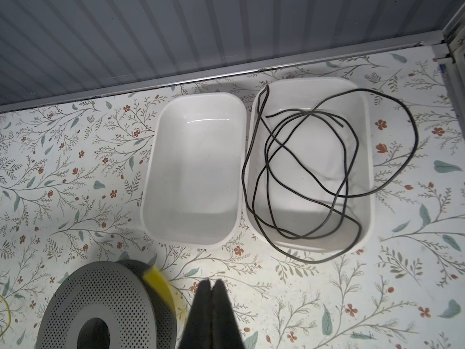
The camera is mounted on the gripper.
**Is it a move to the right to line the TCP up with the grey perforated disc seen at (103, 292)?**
No.

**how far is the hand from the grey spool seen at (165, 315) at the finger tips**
Around 281 mm.

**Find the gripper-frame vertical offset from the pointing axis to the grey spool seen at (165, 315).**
237 mm down.

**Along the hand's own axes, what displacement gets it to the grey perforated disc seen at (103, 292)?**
160 mm to the left, then 209 mm down, then 149 mm forward.

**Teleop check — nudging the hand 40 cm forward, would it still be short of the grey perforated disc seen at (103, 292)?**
No.

